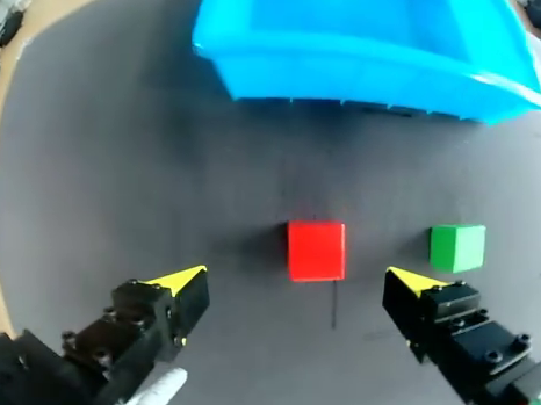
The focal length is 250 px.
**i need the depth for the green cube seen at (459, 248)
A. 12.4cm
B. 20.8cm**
A

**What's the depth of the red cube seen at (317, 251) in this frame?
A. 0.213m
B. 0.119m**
B

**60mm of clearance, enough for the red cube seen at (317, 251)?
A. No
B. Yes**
B

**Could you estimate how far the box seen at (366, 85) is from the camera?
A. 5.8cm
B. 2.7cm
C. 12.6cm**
C

